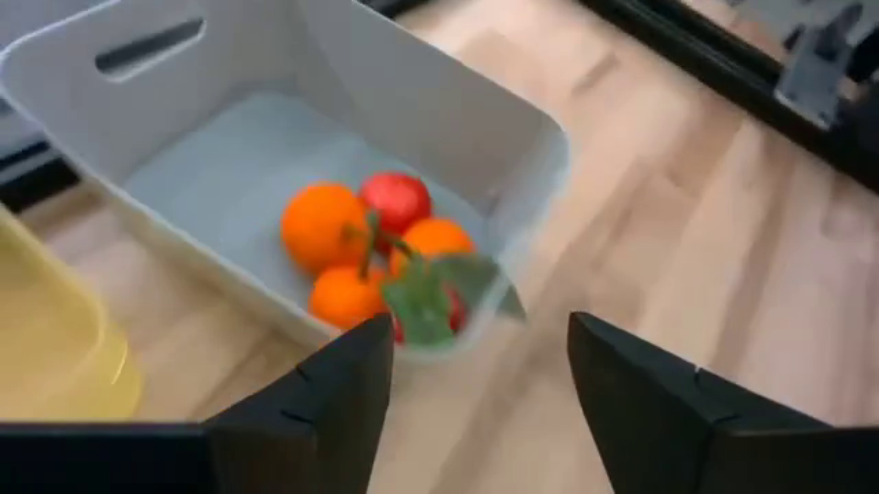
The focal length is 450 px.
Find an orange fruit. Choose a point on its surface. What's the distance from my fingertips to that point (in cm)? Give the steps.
Where the fingertips would meet: at (484, 329), depth ~ 11.0 cm
Orange fruit: at (324, 210), depth ~ 20.3 cm
Ahead = object depth - fingertip depth = 20.3 - 11.0 = 9.3 cm
Right of the fingertips ~ -6.4 cm
Down from the fingertips ~ -3.8 cm
Straight-line distance = sqrt(ahead**2 + right**2 + down**2) = sqrt(9.3**2 + (-6.4)**2 + (-3.8)**2) = 11.9 cm
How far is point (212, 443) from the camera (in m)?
0.036
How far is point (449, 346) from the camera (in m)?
0.138
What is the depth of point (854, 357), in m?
0.281
